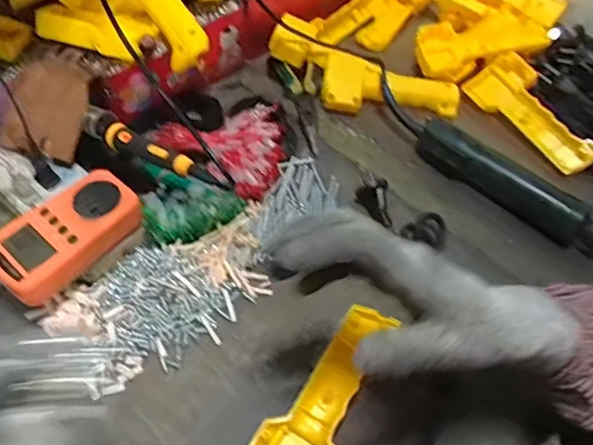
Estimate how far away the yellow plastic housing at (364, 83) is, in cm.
63.8
